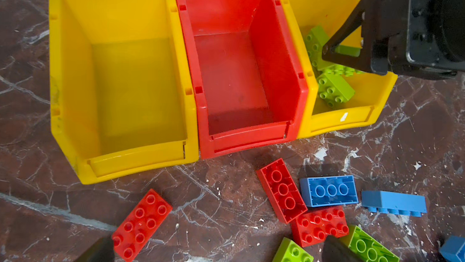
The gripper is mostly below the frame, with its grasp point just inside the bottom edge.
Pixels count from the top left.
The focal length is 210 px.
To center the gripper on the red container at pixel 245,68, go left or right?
right
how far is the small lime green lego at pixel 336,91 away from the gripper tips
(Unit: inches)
11
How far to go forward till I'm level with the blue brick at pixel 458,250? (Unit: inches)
4
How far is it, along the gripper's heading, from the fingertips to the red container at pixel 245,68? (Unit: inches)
10
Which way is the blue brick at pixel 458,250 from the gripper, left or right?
right
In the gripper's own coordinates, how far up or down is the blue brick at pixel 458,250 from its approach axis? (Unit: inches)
6 down
